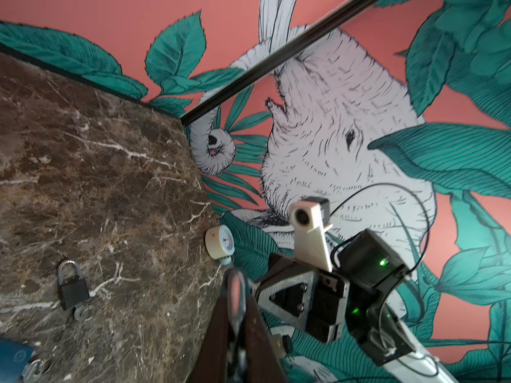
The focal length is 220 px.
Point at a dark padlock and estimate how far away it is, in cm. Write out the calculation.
Location: (73, 290)
Opposite edges: (66, 260), (77, 304)
Size in the image = √((77 - 66)² + (304 - 260)²) = 45 px
True size ≈ 6.0 cm
Depth = focal length × true size / size in the image = 220 × 6.0 / 45 = 29.3 cm
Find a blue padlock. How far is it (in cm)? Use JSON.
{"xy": [5, 363], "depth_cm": 21.7}
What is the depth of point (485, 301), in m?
0.547
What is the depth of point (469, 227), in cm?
54.6
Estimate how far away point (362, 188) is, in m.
0.634
